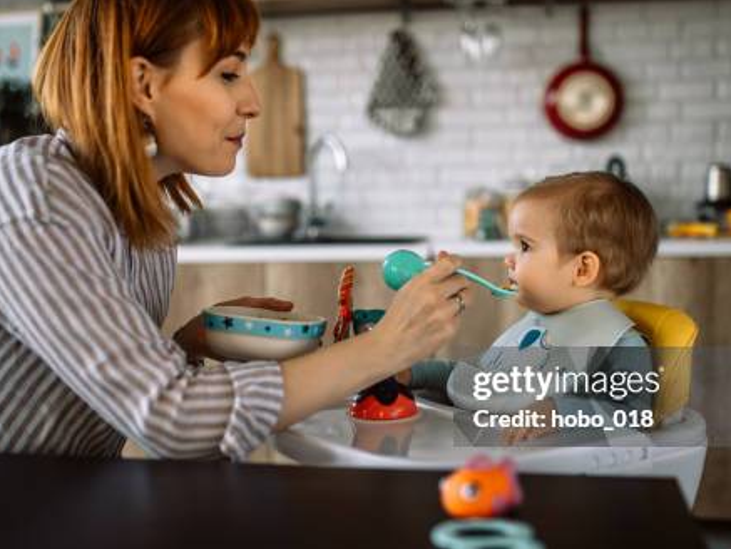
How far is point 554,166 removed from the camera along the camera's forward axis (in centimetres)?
436

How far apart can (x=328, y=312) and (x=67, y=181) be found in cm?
248

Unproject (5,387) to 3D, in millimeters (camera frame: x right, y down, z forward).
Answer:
(-516, 162, 1437)

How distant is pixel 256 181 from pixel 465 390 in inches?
118

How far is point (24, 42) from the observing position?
471cm

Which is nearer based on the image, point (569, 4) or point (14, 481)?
point (14, 481)

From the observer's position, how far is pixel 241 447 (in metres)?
1.29

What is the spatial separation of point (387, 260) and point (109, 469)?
2.02ft

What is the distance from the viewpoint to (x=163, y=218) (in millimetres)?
1538

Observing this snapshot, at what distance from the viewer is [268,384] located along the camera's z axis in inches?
51.7

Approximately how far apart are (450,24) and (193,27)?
9.99 feet

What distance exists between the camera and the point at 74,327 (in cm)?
128

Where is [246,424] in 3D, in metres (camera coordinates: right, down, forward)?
(-0.15, 0.19, 1.29)

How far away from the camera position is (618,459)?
4.38 ft

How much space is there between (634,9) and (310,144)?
1.52m

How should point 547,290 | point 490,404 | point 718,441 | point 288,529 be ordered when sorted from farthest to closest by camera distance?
point 718,441 > point 547,290 > point 490,404 > point 288,529

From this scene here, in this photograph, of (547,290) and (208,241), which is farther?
(208,241)

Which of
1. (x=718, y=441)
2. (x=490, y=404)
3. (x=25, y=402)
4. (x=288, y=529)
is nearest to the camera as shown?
(x=288, y=529)

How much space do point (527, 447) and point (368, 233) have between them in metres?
3.21

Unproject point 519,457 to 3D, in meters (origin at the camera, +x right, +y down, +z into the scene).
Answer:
(0.20, 0.24, 1.30)

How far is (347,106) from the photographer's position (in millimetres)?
4537

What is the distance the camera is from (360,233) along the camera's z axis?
14.9 ft

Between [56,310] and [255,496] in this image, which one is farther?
[56,310]
